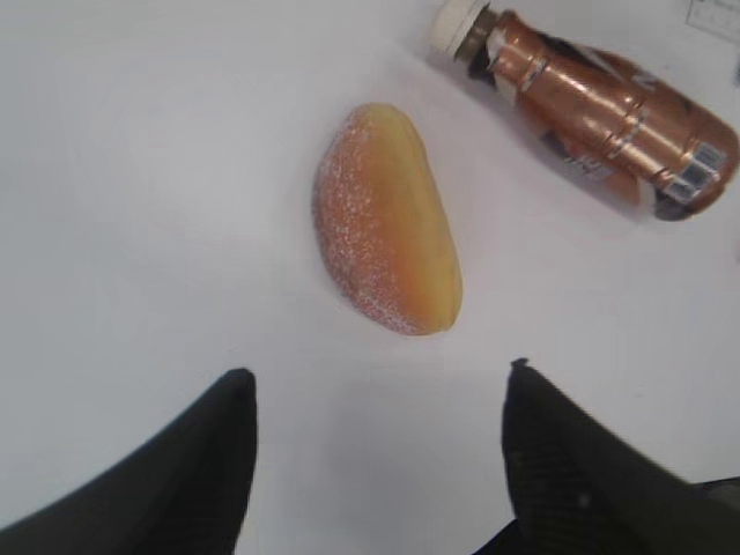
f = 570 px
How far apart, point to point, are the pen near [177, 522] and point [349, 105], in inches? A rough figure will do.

pen not found

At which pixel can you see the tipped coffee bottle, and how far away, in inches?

[601, 106], 11 in

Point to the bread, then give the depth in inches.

[387, 219], 10 in

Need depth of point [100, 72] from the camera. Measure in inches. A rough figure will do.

12 in

